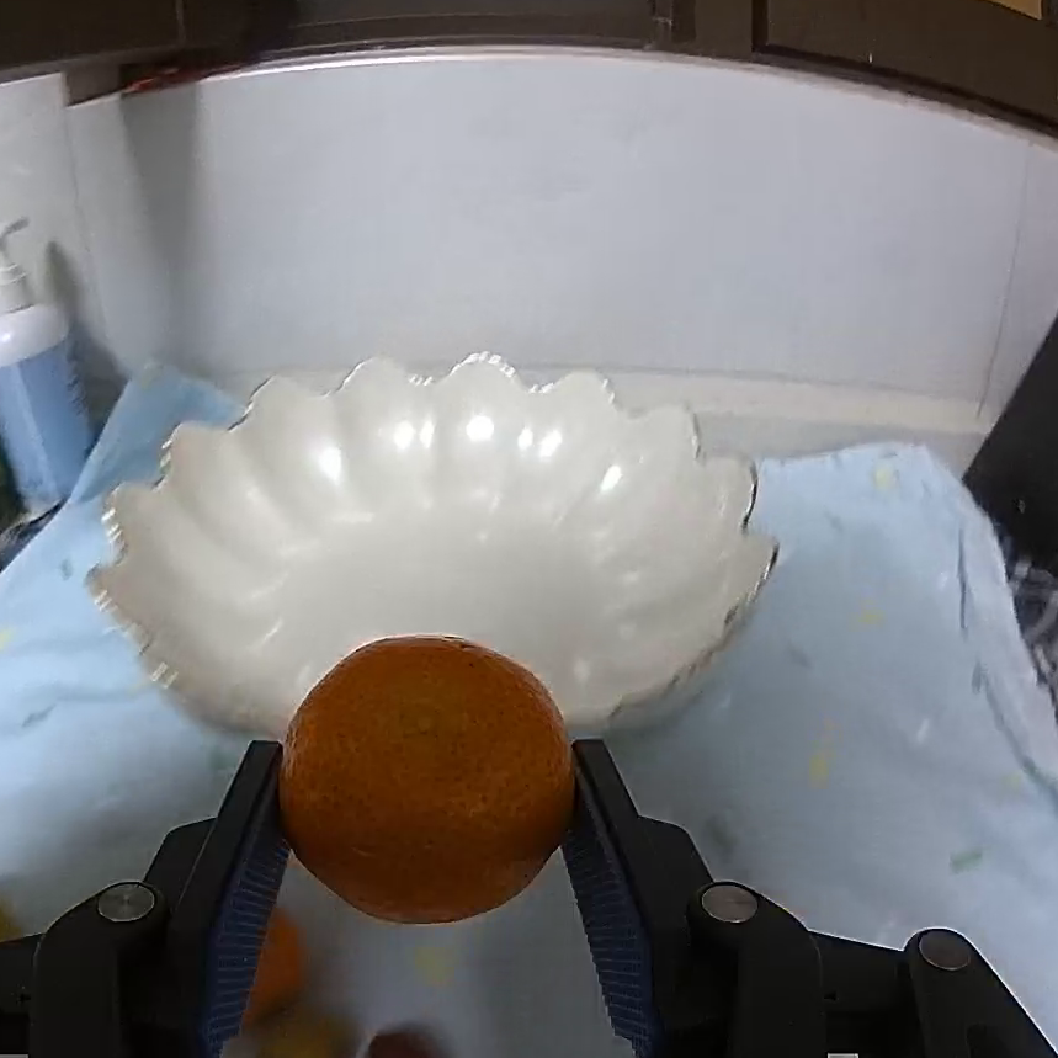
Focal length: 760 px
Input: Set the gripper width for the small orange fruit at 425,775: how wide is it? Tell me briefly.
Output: About 41 mm.
